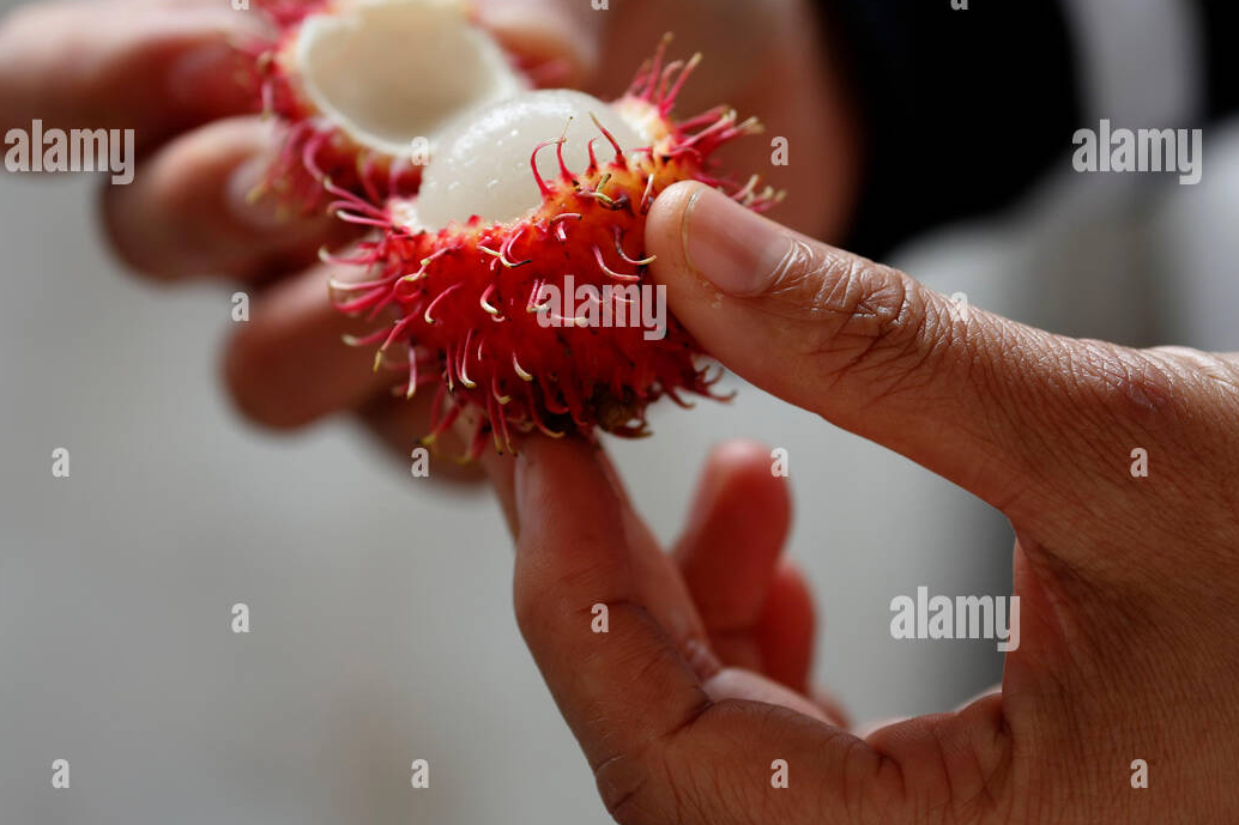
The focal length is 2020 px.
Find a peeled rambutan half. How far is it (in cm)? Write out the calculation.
Location: (541, 262)
Opposite edges: (410, 396), (696, 60)
Size in pixels = sqrt((696 - 410)**2 + (396 - 60)**2) = 441 px
Real size ~ 5.0 cm
Depth = focal length * real size / size in pixels = 2020 * 5.0 / 441 = 22.9 cm
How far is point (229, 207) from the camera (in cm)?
32.6
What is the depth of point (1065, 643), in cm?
21.7
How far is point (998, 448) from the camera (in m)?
0.207
